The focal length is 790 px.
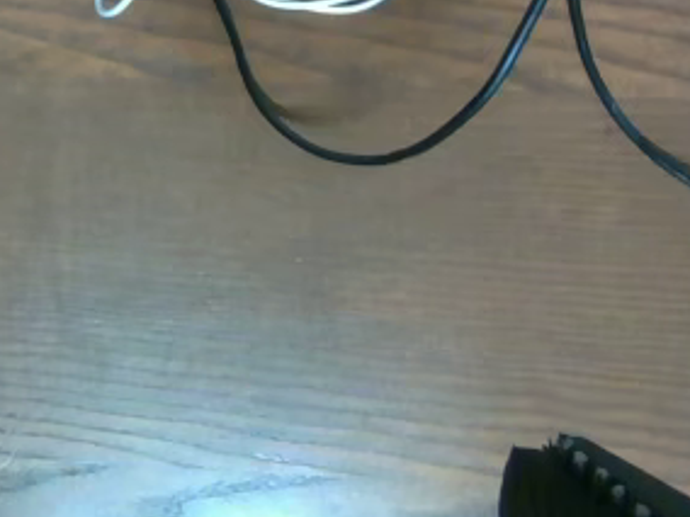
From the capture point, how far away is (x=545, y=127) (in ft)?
1.28

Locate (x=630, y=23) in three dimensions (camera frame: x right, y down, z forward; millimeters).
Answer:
(131, -111, 397)

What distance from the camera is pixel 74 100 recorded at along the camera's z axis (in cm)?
35.2

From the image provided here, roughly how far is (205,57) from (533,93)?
0.505 ft

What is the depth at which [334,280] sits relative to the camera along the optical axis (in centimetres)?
37.3

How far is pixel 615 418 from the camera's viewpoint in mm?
395

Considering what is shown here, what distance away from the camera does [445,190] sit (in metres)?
0.38

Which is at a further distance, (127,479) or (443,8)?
(443,8)

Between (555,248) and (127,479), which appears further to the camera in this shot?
(555,248)

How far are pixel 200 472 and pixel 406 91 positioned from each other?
0.20m

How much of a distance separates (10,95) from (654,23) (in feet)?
1.00

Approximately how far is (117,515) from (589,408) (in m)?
0.22

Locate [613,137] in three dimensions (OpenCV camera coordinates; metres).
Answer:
(0.121, -0.057, 0.395)

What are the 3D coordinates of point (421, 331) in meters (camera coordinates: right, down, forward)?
(0.033, 0.033, 0.380)

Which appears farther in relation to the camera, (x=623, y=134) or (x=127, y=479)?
(x=623, y=134)

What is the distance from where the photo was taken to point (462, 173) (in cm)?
38.3

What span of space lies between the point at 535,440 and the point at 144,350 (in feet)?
0.60

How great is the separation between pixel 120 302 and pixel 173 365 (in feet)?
0.12

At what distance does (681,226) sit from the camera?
1.314ft

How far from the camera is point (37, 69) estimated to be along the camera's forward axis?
1.145ft

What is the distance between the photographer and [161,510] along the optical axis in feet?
1.18
